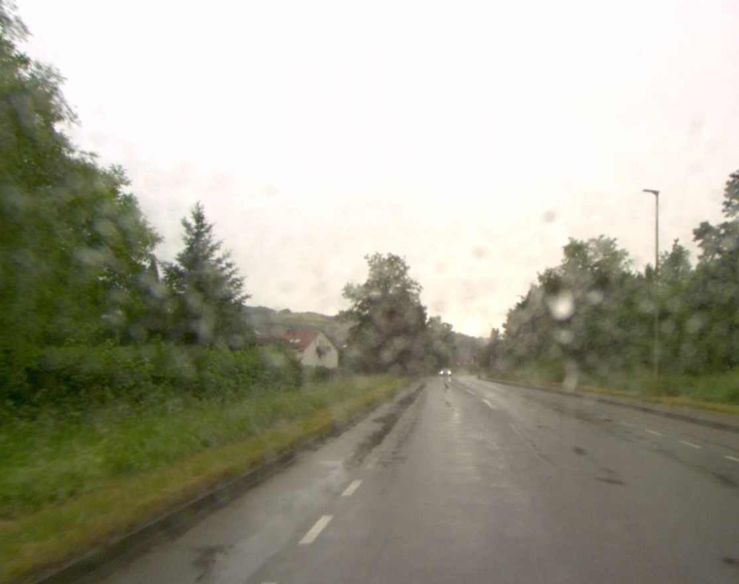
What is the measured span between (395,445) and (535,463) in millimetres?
3821

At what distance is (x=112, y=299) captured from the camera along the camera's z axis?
69.3 feet

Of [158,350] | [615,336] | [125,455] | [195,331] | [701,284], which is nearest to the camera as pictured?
[125,455]

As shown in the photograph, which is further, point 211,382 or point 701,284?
point 701,284

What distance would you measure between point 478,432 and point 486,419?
319 cm

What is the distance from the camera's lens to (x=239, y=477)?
8.20m

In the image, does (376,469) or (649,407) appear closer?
(376,469)

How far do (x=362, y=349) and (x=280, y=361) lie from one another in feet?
118

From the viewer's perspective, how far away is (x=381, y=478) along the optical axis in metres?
8.87

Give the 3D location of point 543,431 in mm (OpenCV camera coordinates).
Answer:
(4148, 3249, 13443)

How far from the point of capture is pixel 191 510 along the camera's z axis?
6852 millimetres

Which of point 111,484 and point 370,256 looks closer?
point 111,484

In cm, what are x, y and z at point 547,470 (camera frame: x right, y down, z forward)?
(275, 272, 864)

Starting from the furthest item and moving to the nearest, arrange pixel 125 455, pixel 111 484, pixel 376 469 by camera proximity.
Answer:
pixel 376 469
pixel 125 455
pixel 111 484

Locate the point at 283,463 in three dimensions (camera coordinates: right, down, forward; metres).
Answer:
(-1.35, 2.86, 10.08)

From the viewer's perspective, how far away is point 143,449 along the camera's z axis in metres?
8.35

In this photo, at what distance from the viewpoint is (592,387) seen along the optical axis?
101ft

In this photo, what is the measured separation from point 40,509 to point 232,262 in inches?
793

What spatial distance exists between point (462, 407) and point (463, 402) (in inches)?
91.2

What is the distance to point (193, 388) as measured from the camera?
1760 centimetres

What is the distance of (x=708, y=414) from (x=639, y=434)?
418 centimetres

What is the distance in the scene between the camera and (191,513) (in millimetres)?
6793

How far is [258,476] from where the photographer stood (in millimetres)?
8867
